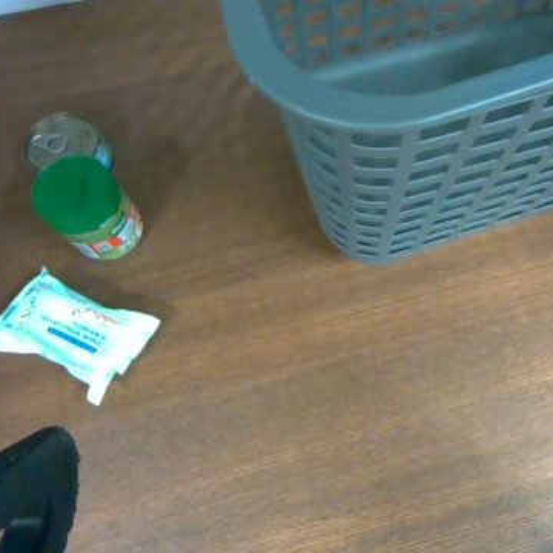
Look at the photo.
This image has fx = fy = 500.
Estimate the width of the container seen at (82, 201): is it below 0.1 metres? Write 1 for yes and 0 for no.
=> 1
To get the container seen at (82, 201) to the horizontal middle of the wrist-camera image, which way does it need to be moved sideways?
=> right
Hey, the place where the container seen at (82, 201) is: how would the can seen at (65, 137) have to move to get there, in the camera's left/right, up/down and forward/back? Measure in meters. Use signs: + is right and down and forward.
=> 0.061, 0.077, -0.080
